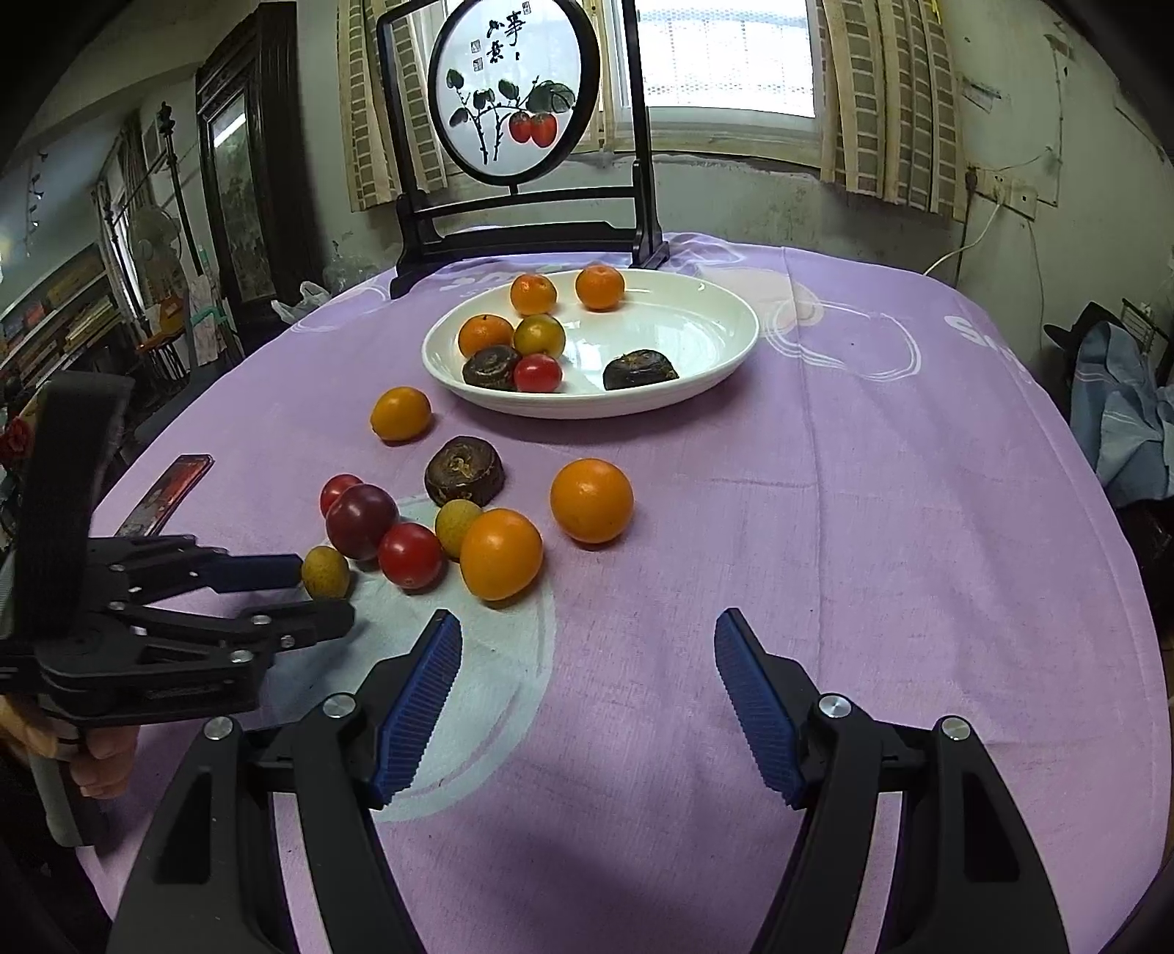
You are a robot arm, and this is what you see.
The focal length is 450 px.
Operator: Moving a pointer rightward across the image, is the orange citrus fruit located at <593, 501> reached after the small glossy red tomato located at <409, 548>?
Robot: yes
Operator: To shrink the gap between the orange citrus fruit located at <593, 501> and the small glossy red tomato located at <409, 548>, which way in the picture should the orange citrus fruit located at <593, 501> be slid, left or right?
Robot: left
